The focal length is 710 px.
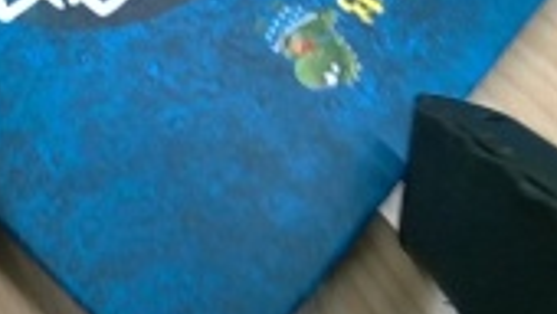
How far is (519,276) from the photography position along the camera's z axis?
0.252ft

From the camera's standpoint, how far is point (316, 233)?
9.3cm

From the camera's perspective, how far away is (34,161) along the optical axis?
0.291 feet

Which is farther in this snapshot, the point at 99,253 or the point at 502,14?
the point at 502,14

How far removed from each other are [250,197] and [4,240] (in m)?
0.032

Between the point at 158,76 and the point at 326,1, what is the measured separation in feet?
0.091

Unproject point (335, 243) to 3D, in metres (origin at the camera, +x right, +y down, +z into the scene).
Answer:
(0.007, 0.011, 0.094)

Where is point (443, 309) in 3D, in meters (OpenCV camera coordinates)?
(0.023, 0.022, 0.113)

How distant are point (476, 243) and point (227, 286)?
0.028m

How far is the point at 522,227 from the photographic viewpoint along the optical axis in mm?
76

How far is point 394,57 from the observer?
10.6cm

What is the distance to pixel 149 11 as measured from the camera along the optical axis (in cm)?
10.0

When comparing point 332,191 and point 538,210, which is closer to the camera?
point 538,210

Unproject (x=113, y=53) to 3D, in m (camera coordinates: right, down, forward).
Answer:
(-0.023, -0.014, 0.096)

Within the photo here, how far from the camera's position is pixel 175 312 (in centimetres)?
8.6

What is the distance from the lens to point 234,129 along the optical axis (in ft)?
0.316

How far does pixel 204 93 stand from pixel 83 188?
0.021 metres

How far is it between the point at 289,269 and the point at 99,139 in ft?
0.095

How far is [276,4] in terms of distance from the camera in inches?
4.13
